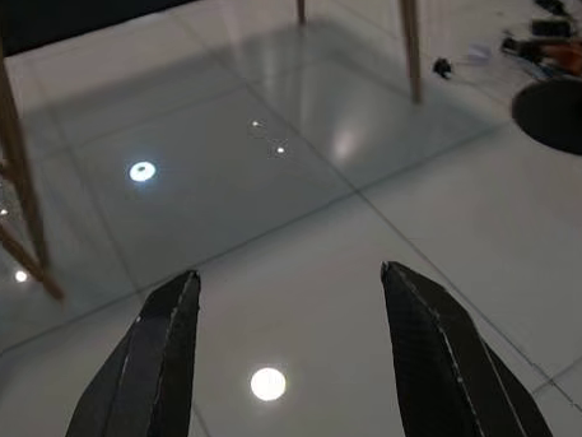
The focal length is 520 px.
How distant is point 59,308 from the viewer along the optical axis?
3.141 feet

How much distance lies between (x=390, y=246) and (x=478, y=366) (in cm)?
100.4

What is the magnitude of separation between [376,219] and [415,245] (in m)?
0.100

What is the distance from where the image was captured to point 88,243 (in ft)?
3.516

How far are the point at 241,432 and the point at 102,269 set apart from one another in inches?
17.17

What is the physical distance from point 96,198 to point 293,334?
22.48 inches

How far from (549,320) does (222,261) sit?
60.7 cm

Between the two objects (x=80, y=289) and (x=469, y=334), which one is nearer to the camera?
(x=469, y=334)

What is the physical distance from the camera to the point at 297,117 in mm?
1372

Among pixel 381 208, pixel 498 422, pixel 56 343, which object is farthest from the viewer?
pixel 381 208

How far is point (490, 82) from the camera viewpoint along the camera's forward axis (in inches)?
58.31

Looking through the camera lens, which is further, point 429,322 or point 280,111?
point 280,111

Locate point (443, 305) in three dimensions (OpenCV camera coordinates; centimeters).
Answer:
(2.6, 1.5, 9.0)

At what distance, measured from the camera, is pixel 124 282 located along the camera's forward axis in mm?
1002

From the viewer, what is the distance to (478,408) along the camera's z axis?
0.073m

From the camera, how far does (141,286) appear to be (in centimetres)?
99.7

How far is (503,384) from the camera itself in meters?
0.077

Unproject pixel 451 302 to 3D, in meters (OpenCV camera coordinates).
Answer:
(0.029, 0.015, 0.095)

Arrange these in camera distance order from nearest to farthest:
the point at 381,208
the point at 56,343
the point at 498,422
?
the point at 498,422 < the point at 56,343 < the point at 381,208

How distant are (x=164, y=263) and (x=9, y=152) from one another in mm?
354

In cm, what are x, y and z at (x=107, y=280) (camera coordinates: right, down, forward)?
(-36.2, 12.3, 100.4)

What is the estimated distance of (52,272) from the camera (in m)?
1.019

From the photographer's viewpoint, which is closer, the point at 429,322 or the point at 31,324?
the point at 429,322
